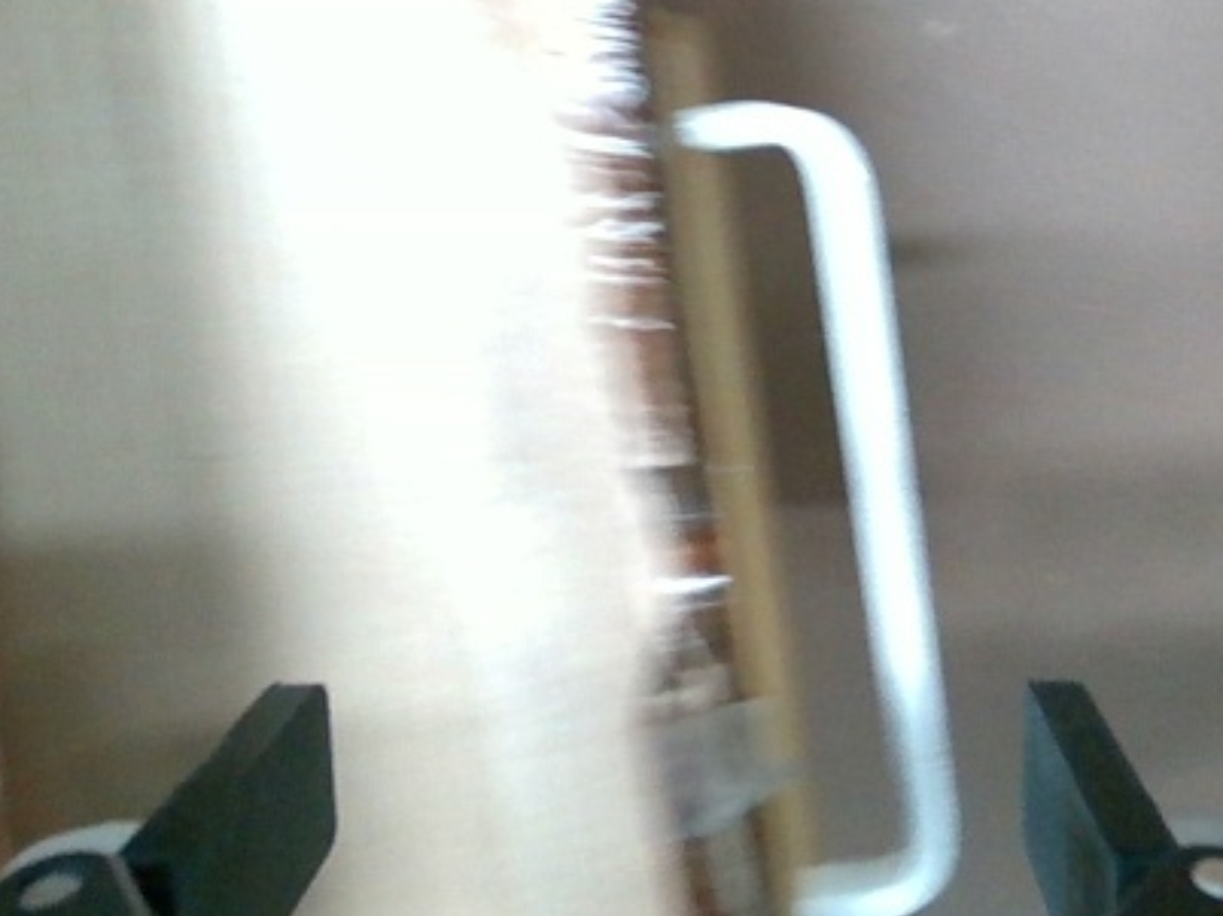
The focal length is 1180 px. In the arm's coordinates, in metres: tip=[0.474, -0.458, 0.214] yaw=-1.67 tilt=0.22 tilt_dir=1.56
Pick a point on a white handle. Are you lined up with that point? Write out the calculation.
White handle: at (920, 862)
Spot straight below the gripper: (745, 599)
Error right in the picture ≈ 0.029 m
Error up in the picture ≈ -0.062 m
Picture right, in the arm's axes = (cos(yaw), sin(yaw)) = (cos(-1.67), sin(-1.67)) = (-0.099, -0.995)
Picture up, in the arm's axes = (-sin(yaw), cos(yaw)) = (0.995, -0.099)
Move = error right * picture right + error up * picture up = 0.029 * (-0.099, -0.995) + (-0.062) * (0.995, -0.099) = (-0.065, -0.023) m
Goal = tip + move = (0.474, -0.458) + (-0.065, -0.023) = (0.409, -0.481) m
Distance to move = sqrt((-0.065)^2 + (-0.023)^2) = 0.069 m
Lined up (within 0.02 m)? 0.069 >= 0.02, so no
